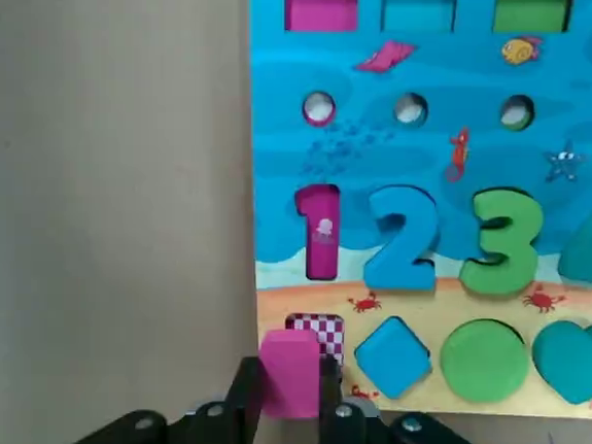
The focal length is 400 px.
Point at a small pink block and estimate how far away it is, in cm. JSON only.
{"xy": [288, 352], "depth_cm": 15.0}
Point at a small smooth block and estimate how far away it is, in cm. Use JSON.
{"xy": [582, 362], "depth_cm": 15.7}
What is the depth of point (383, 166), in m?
0.146
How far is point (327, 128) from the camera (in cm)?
14.4
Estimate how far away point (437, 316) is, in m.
0.160
